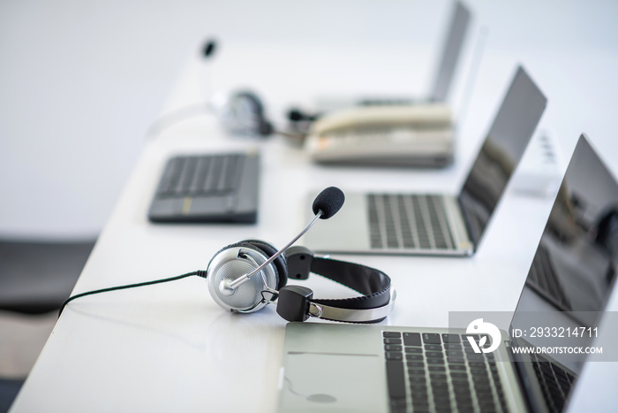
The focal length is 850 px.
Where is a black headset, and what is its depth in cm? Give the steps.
Location: (272, 274)
Endpoints: (65, 301), (388, 279)
Size in pixels = sqrt((388 - 65)**2 + (301 - 279)**2) = 324 px
Real size ~ 33.8 cm
Distance = focal length * real size / size in pixels = 850 * 33.8 / 324 = 88.7 cm
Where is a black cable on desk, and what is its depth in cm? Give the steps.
Location: (132, 286)
Endpoints: (60, 307), (205, 271)
Size in pixels = sqrt((205 - 60)**2 + (307 - 271)**2) = 149 px
Real size ~ 16.1 cm
Distance = focal length * real size / size in pixels = 850 * 16.1 / 149 = 91.8 cm
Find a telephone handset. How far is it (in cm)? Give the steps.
Location: (385, 135)
Endpoints: (307, 139), (452, 133)
Size in pixels = sqrt((452 - 307)**2 + (139 - 133)**2) = 145 px
Real size ~ 21.4 cm
Distance = focal length * real size / size in pixels = 850 * 21.4 / 145 = 125.4 cm
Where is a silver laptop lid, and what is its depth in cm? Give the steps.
Location: (501, 153)
Endpoints: (469, 234), (531, 79)
Size in pixels = sqrt((531 - 469)**2 + (234 - 79)**2) = 167 px
Real size ~ 20.2 cm
Distance = focal length * real size / size in pixels = 850 * 20.2 / 167 = 102.8 cm
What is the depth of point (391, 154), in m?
1.23
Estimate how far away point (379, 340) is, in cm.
87.0
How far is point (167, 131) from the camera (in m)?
1.37
